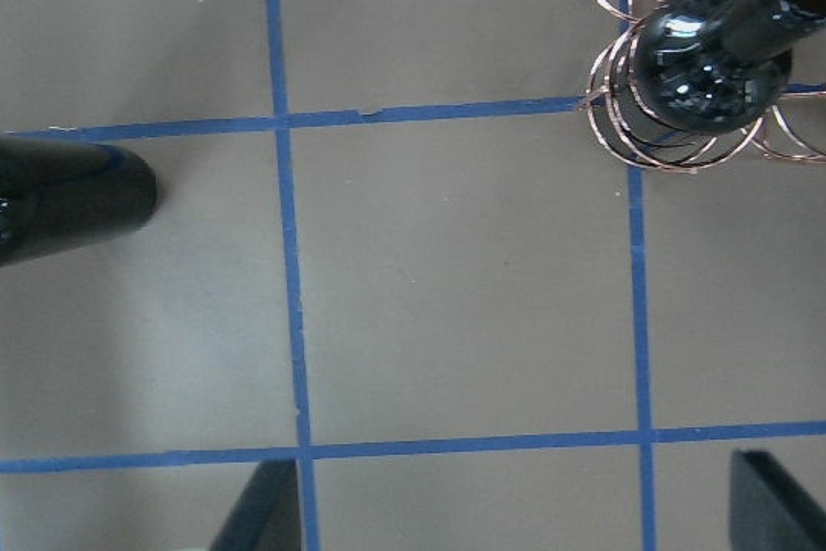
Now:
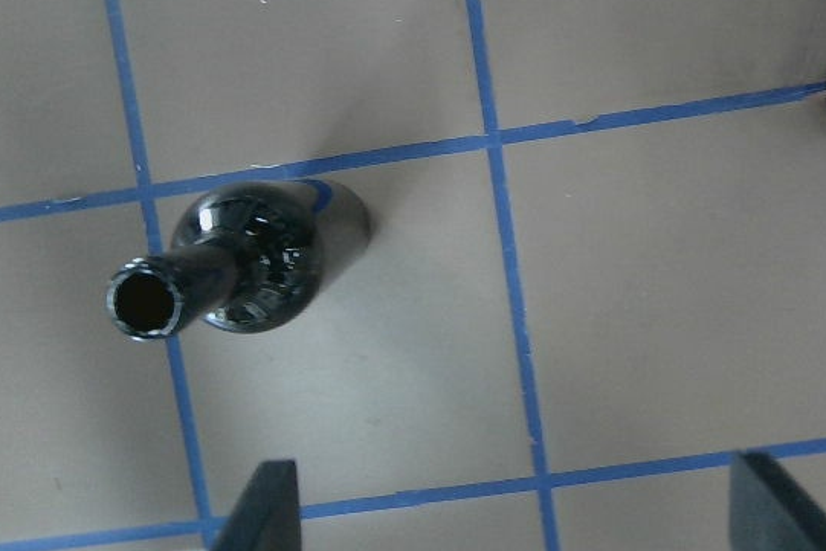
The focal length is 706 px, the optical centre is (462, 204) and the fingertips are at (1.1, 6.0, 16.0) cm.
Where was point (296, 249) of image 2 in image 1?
[5, 199]
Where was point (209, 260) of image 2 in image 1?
out of view
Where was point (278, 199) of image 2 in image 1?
[0, 153]
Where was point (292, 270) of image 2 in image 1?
out of view
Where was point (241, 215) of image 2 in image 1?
out of view
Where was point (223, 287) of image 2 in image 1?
out of view
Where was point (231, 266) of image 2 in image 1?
out of view
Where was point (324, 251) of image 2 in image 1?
[47, 205]
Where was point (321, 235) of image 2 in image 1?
[63, 194]
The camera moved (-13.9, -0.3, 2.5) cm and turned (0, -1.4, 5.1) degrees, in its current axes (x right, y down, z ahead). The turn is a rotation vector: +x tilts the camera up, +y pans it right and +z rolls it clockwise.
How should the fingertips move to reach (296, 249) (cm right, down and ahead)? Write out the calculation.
In image 1: (5, 199)
Lens distortion: small
Without the rotation = (5, 199) rotated by (0, 1.4, -5.1) degrees = (30, 238)
Shift in x = 30 − 296 = -266 px
Pixels from centre = 30 − 462 = -432 px
Depth = (focal length × move right − pixels from centre × move ahead) ÷ shift = (706 × (-13.9) − (-432) × 2.5) ÷ (-266) = (-9813.4 − (-1080)) ÷ (-266) = -8733.4 ÷ (-266) = 32.8 cm
Right of the camera = (x − centre x) × depth ÷ focal length = (296 − 462) × 32.8 ÷ 706 = -7.7 cm
Down from the camera = (y − centre y) × depth ÷ focal length = (249 − 204) × 32.8 ÷ 706 = 2.1 cm
From the fingertips = (right, down, depth) − fingertips = (-7.7, 2.1, 32.8) − (1.1, 6.0, 16.0) = (-8.8, -3.9, 16.8) cm
Would the fingertips close on that exact spot? no
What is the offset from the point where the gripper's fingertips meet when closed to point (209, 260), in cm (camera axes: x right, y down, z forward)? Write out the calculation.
In image 1: out of view, so can't triangulate
Depth by eye ≈ 27.2 cm
Right of the camera = (x − centre x) × depth ÷ focal length = (209 − 462) × 27.2 ÷ 706 = -9.7 cm
Down from the camera = (y − centre y) × depth ÷ focal length = (260 − 204) × 27.2 ÷ 706 = 2.2 cm
From the fingertips = (right, down, depth) − fingertips = (-9.7, 2.2, 27.2) − (1.1, 6.0, 16.0) = (-10.8, -3.8, 11.2) cm
Would the fingertips close on that exact spot? no
